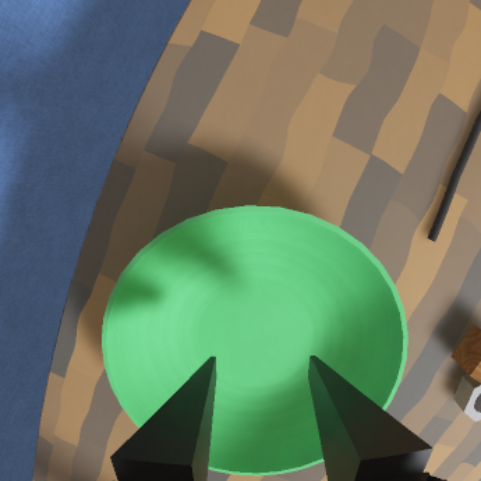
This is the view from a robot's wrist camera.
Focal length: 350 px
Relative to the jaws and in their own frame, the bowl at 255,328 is 0.3 centimeters left, 0.1 centimeters up and 4.6 centimeters forward.
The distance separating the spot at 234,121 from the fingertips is 14.4 centimeters.
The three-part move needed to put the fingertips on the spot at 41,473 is 22.5 centimeters left, 19.3 centimeters down and 5.1 centimeters forward.
